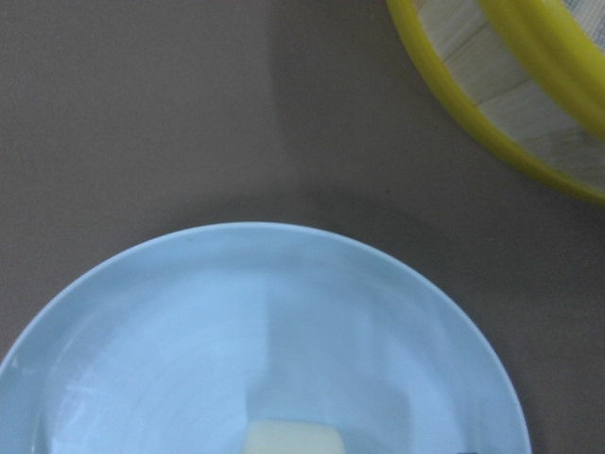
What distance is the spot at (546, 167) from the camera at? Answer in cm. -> The depth is 14.7cm.
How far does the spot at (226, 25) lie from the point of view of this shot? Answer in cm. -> About 15.5cm.
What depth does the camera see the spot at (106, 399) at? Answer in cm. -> Maybe 15.7cm.
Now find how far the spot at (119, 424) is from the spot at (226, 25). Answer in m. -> It comes to 0.148m.
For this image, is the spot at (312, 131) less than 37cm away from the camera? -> Yes.
